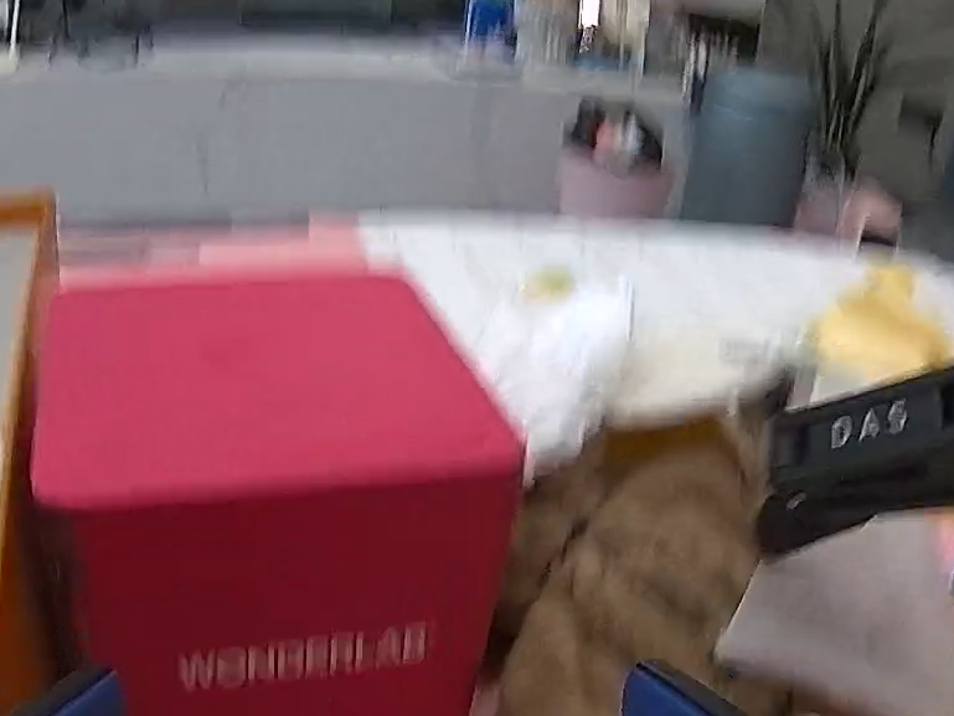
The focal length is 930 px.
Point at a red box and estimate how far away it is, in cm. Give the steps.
Pixel: (276, 480)
Opposite edges: (49, 541), (512, 517)
Size in pixels = sqrt((512 - 49)^2 + (541 - 517)^2) = 464 px
Real size: about 10.9 cm
Distance = focal length * real size / size in pixels = 930 * 10.9 / 464 = 21.8 cm
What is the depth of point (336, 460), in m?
0.209
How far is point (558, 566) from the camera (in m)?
0.292
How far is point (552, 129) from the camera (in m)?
1.738
